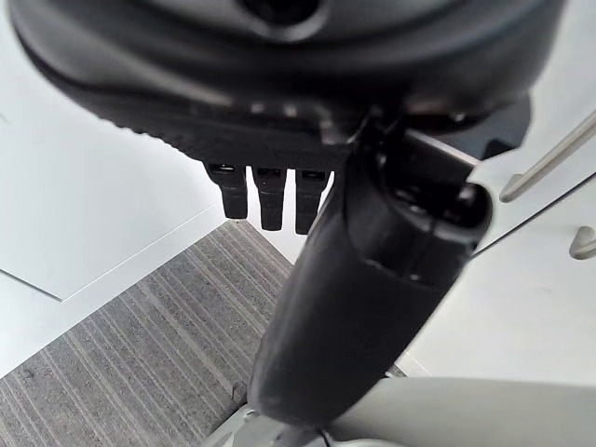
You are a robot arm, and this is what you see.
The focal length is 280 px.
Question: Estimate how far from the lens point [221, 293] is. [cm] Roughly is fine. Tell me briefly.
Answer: Relative to the camera, point [221, 293] sits at a depth of 68 centimeters.

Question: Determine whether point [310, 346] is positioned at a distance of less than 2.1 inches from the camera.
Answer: nope

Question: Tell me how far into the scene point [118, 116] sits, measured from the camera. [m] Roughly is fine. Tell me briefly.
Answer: Point [118, 116] lies at roughly 0.06 meters from the camera.

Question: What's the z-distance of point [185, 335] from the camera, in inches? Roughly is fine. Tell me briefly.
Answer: The depth of point [185, 335] is 25 inches.

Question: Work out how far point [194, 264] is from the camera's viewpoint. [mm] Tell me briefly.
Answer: The z-distance from the camera to point [194, 264] is 706 millimeters.

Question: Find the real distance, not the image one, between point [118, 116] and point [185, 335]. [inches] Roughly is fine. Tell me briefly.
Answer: The actual distance between point [118, 116] and point [185, 335] is close to 26 inches.

